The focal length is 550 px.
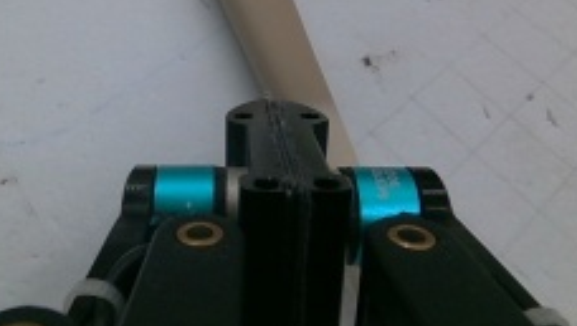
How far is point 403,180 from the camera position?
3.21 inches

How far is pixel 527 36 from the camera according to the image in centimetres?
19.6

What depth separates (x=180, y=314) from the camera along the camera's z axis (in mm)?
58

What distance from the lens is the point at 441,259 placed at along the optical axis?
0.070 metres

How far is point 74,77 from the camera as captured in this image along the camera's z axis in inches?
6.24

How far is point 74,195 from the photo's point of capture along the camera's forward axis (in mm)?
143

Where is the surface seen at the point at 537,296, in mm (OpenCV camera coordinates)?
(64, 34, 155)

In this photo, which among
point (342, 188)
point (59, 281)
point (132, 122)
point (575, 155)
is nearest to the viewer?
point (342, 188)

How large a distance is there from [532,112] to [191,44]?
0.109m

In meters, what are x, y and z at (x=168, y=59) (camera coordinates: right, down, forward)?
(-0.038, -0.032, 0.167)

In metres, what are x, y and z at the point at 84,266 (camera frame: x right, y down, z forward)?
(-0.052, 0.026, 0.135)

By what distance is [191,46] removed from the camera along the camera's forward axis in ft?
0.559

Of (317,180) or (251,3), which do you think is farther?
(251,3)

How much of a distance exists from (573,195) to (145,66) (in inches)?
5.17

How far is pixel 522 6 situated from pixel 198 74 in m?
0.119

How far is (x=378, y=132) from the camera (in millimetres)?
169

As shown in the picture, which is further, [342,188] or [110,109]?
[110,109]

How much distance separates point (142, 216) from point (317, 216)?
0.024m

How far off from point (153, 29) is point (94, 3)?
0.072 ft

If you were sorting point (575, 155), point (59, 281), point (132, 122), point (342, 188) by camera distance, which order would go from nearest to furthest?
point (342, 188) < point (59, 281) < point (132, 122) < point (575, 155)

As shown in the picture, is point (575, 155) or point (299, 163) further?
point (575, 155)

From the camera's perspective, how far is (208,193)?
0.078 metres

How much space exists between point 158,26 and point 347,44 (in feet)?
0.204
